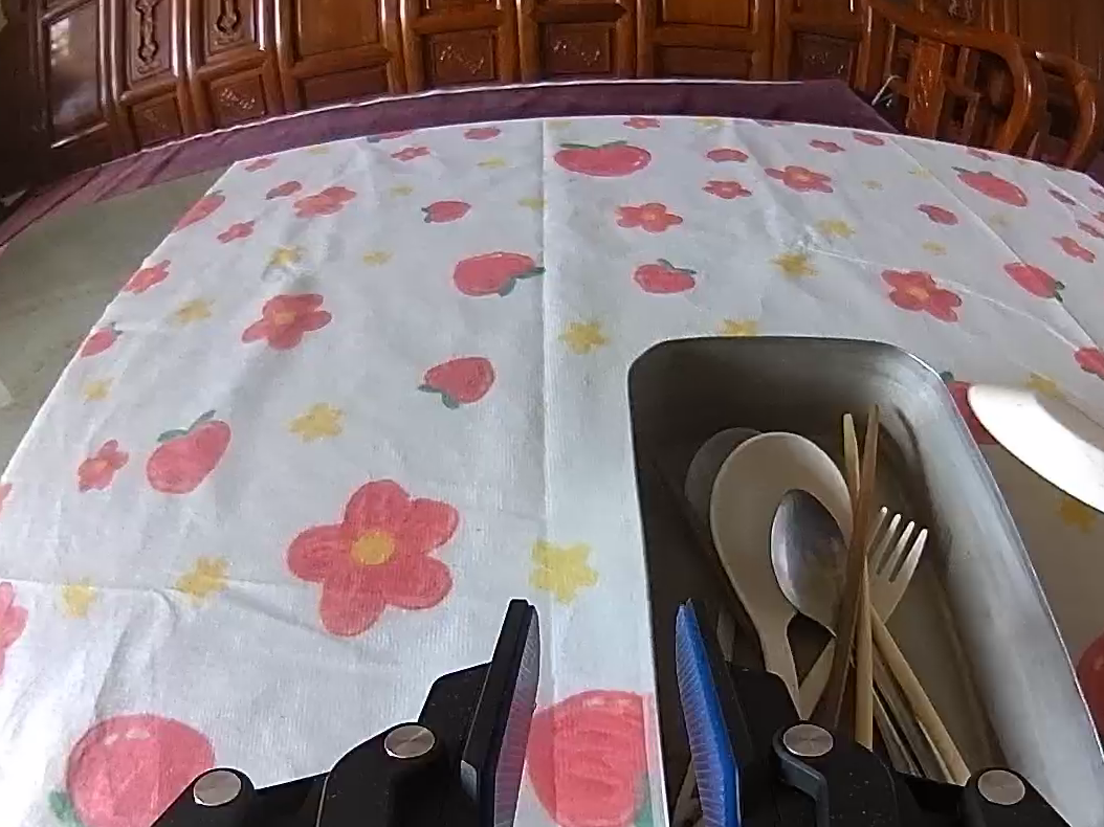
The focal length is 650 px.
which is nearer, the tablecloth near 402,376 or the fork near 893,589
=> fork
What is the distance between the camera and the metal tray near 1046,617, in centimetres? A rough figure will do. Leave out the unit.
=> 15
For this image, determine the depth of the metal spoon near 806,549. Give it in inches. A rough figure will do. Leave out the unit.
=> 8
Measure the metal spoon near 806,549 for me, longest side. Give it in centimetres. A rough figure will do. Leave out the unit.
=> 4
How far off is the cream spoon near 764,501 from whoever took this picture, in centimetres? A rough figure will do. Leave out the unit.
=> 21
